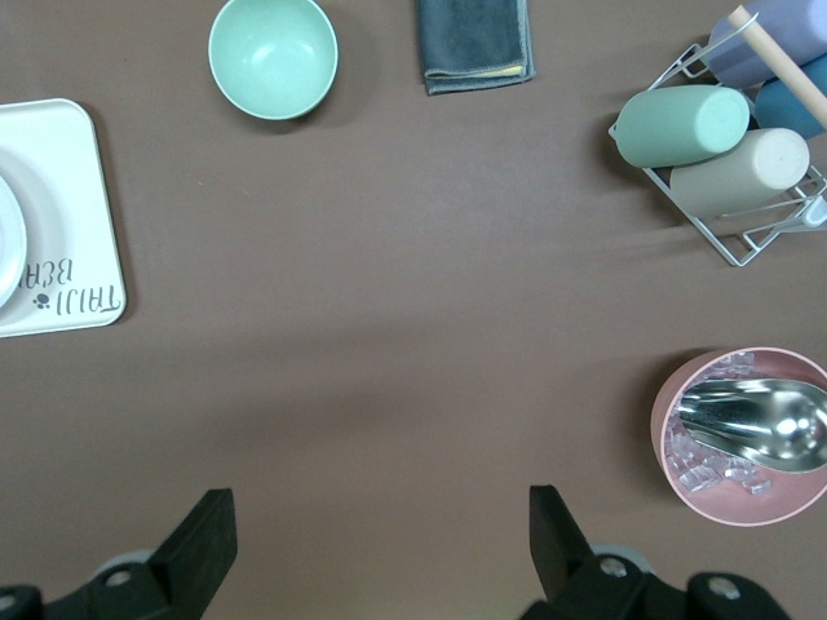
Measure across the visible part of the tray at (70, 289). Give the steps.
Real span ≈ 27.1 cm
Opposite edges: (63, 100), (63, 330)
Apparent span = 330 - 100 = 230 px
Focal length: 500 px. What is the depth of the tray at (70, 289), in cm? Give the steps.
Depth = focal length · real span / apparent span = 500 · 27.1 / 230 = 58.9 cm
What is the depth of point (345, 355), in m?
0.610
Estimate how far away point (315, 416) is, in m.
0.620
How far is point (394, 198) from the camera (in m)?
0.585
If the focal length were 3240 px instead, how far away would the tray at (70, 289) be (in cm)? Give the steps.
Depth = focal length · real span / apparent span = 3240 · 27.1 / 230 = 381.8 cm
